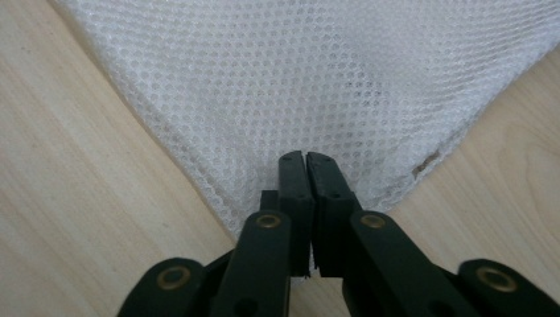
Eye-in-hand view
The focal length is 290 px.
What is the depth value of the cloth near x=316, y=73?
4.4 inches

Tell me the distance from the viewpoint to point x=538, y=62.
5.3 inches

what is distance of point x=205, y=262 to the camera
4.2 inches

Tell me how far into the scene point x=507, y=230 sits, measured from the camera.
5.0 inches

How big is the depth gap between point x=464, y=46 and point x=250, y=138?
1.0 inches

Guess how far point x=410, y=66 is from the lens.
4.8 inches

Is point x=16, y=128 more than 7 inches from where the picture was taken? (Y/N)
N

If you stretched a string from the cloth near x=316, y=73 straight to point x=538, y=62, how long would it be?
4.3 inches

